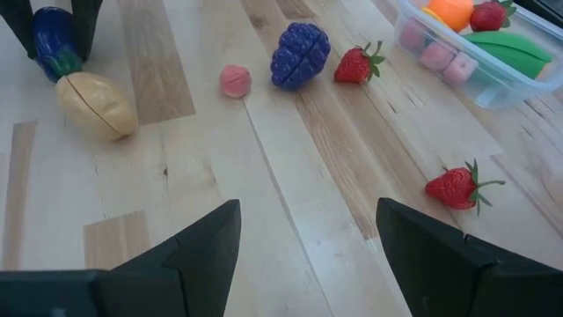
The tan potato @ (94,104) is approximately 37 mm in width.
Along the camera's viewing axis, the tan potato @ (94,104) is 194 mm out.
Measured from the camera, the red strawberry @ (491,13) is 294 mm away.
